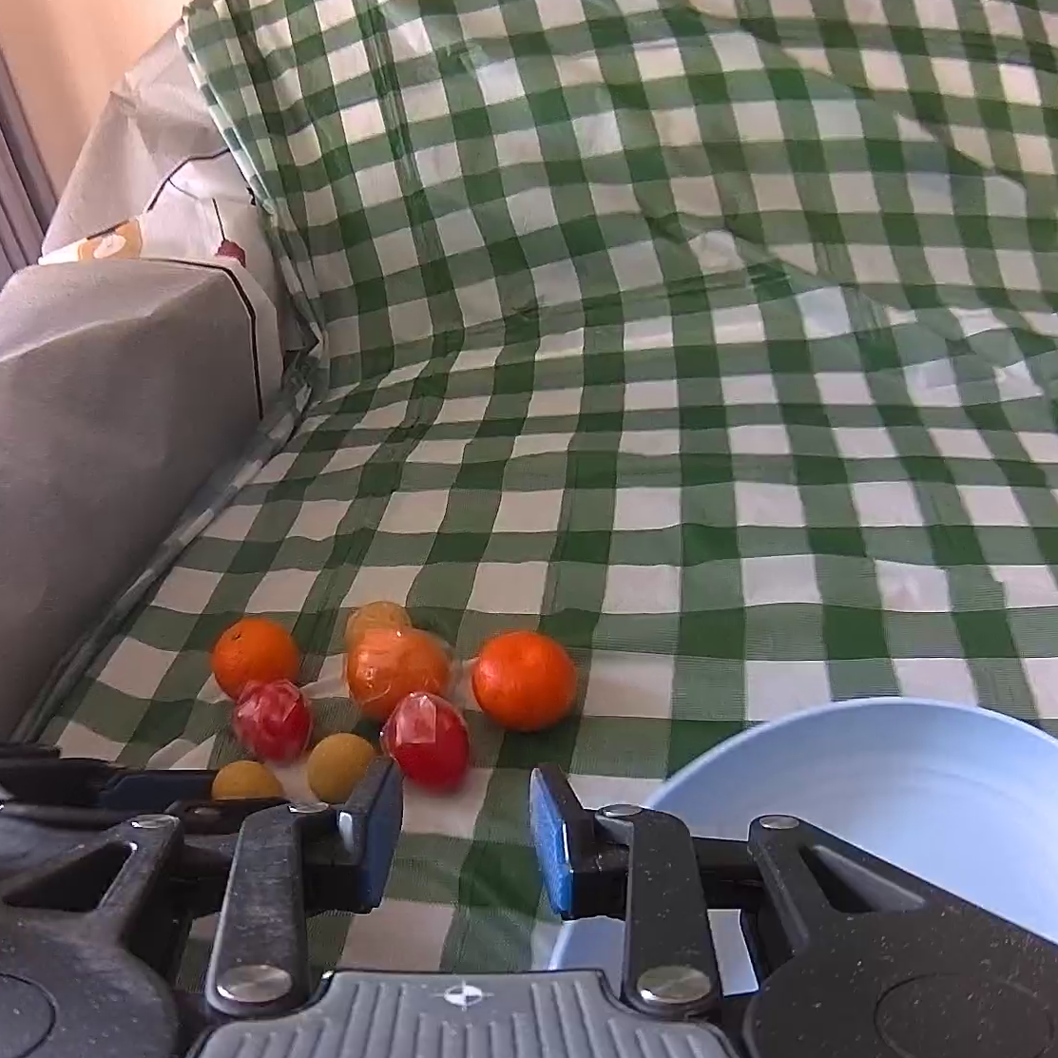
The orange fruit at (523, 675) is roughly 3.8 centimeters across.
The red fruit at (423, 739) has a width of 3.1 centimeters.
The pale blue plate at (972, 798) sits 18.1 centimeters from the camera.
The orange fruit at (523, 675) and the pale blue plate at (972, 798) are 16.4 centimeters apart.
